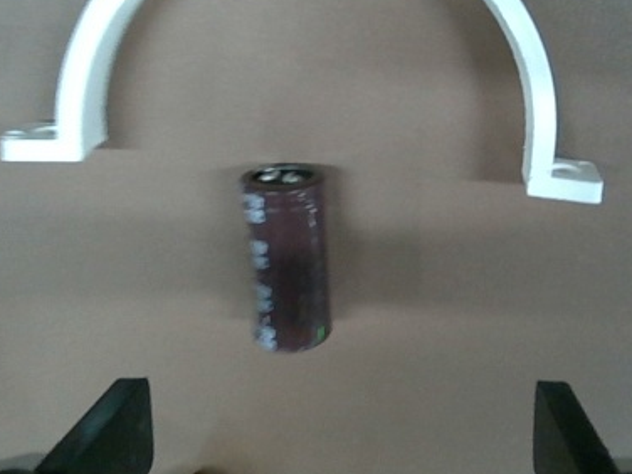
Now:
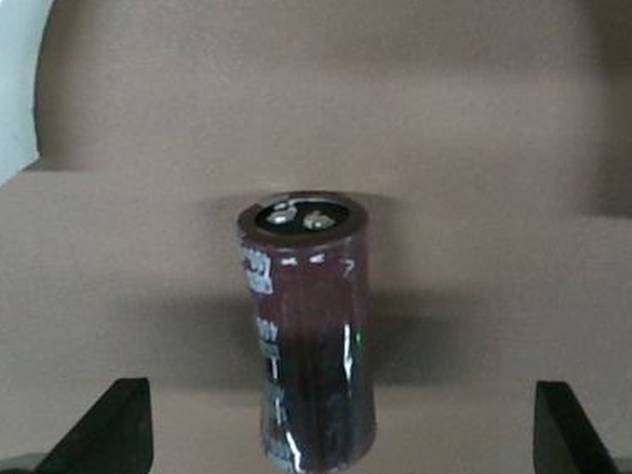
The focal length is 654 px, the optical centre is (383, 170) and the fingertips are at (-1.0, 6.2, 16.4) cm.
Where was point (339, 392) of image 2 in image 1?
[306, 294]
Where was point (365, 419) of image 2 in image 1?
[324, 315]
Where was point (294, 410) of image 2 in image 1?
[276, 306]
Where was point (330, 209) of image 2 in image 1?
[300, 172]
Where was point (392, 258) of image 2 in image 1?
[342, 208]
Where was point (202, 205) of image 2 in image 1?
[215, 172]
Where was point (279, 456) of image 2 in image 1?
[264, 339]
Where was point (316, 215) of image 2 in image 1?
[291, 174]
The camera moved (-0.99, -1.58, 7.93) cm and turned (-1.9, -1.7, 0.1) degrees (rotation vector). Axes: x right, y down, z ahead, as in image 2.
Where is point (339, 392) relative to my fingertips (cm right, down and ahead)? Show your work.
Match in image 1: (306, 294)
Lens distortion: small
With the camera's turn undone = (306, 294) rotated by (1.9, 1.7, -0.1) degrees = (326, 271)
Disparity in y = 271 - 392 = -121 px
Pixels from centre = 271 - 170 = 101 px
Depth = (focal length × move down - pixels from centre × move ahead) / disparity = (654 × (-1.58) - 101 × 7.93) / (-121) = (-1033.32 - 800.93) / (-121) = -1834.25 / (-121) = 15.2 cm
Right of the camera = (x - centre x) × depth / focal length = (339 - 383) × 15.2 / 654 = -1.0 cm
Down from the camera = (y - centre y) × depth / focal length = (392 - 170) × 15.2 / 654 = 5.2 cm
Offset = (right, down, depth) - fingertips = (-1.0, 5.2, 15.2) - (-1.0, 6.2, 16.4) = (0.0, -1.0, -1.2) cm
Is that point where the fingertips would close? maybe
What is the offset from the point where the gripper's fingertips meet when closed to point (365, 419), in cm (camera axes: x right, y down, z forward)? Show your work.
Match in image 1: (324, 315)
Lens distortion: small
With the camera's turn undone = (324, 315) rotated by (1.9, 1.7, -0.1) degrees = (344, 292)
Disparity in y = 292 - 419 = -127 px
Pixels from centre = 292 - 170 = 122 px
Depth = (focal length × move down - pixels from centre × move ahead) / disparity = (654 × (-1.58) - 122 × 7.93) / (-127) = (-1033.32 - 967.46) / (-127) = -2000.78 / (-127) = 15.8 cm
Right of the camera = (x - centre x) × depth / focal length = (365 - 383) × 15.8 / 654 = -0.4 cm
Down from the camera = (y - centre y) × depth / focal length = (419 - 170) × 15.8 / 654 = 6.0 cm
Offset = (right, down, depth) - fingertips = (-0.4, 6.0, 15.8) - (-1.0, 6.2, 16.4) = (0.6, -0.2, -0.6) cm
Is that point where the fingertips would close? yes
